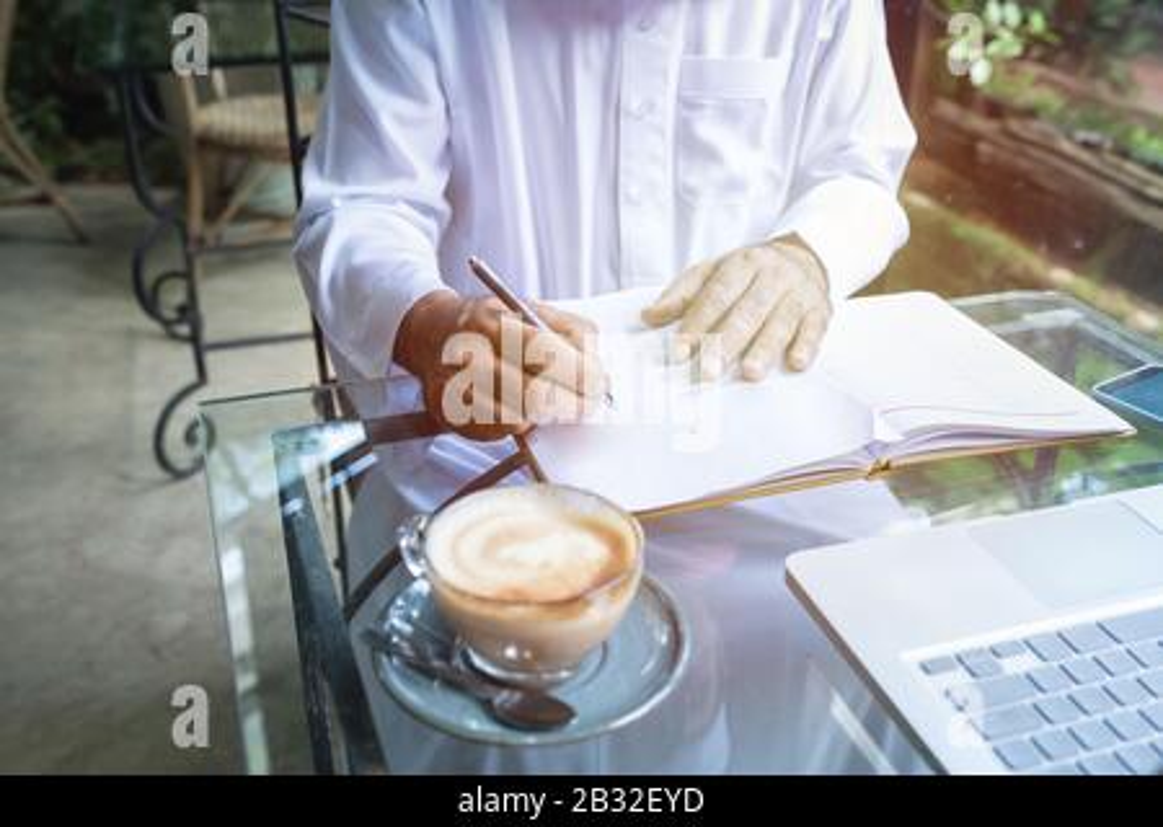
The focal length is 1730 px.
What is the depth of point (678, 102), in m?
1.333
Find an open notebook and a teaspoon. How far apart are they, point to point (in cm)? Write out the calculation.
Open notebook: pixel (810, 414), depth ≈ 102.3 cm
Teaspoon: pixel (479, 688), depth ≈ 84.0 cm
Difference across the image ≈ 22.8 cm
Depth difference = 102.3 - 84.0 = 18.3 cm
Straight-line distance = √(difference across the image² + depth difference²) = √(22.8² + 18.3²) = 29.2 cm
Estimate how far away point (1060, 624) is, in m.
0.898
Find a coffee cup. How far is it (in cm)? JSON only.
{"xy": [528, 575], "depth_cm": 83.9}
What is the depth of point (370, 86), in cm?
124.6
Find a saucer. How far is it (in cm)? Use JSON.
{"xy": [587, 691], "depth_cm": 84.5}
